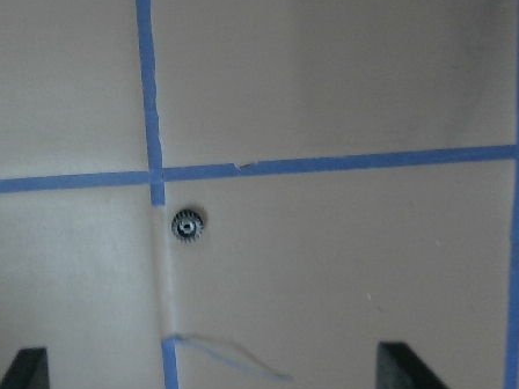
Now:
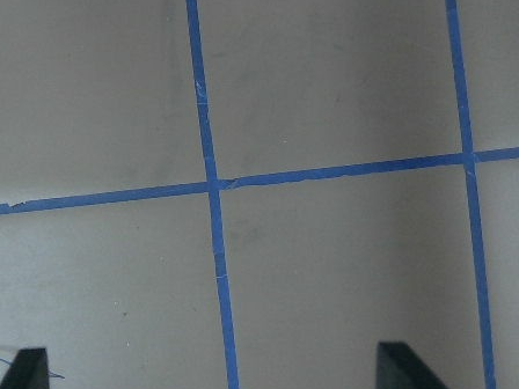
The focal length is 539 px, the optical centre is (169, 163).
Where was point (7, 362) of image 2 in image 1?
[225, 360]
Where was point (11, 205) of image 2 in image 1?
[237, 166]
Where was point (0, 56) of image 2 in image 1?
out of view
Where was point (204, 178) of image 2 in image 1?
[512, 140]
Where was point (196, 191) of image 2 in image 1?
[498, 157]
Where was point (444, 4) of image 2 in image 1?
out of view
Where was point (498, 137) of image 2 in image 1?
out of view
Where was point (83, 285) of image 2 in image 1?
[328, 271]
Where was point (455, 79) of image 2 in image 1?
out of view
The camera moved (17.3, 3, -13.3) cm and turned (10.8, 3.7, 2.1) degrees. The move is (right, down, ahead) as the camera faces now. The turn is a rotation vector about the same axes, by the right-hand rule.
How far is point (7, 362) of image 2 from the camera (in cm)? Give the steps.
In image 1: (225, 360)
Lens distortion: small
Without the rotation = (225, 360) rotated by (-10.8, -3.7, -2.1) degrees = (203, 482)
Disparity in x = 203 − 7 = 196 px
Pixels from centre = 203 − 169 = 34 px
Depth = (focal length × move right − pixels from centre × move ahead) / disparity = (539 × 17.3 − 34 × (-13.3)) / 196 = (9324.7 − (-452.2)) / 196 = 9776.9 / 196 = 49.9 cm
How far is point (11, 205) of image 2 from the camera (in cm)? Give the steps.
In image 1: (237, 166)
Lens distortion: small
Without the rotation = (237, 166) rotated by (-10.8, -3.7, -2.1) degrees = (205, 267)
Disparity in x = 205 − 11 = 194 px
Pixels from centre = 205 − 169 = 36 px
Depth = (focal length × move right − pixels from centre × move ahead) / disparity = (539 × 17.3 − 36 × (-13.3)) / 194 = (9324.7 − (-478.8)) / 194 = 9803.5 / 194 = 50.5 cm
